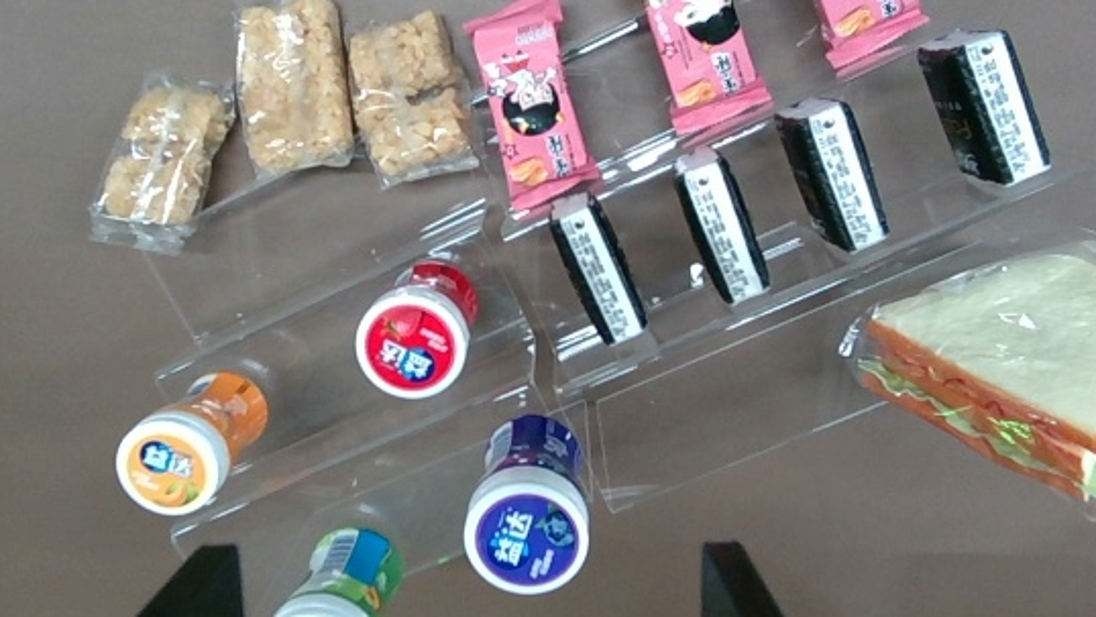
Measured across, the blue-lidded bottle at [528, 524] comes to 5.2 centimeters.
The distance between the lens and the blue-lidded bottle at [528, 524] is 34.0 centimeters.
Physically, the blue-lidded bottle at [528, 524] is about 9.1 centimeters in length.
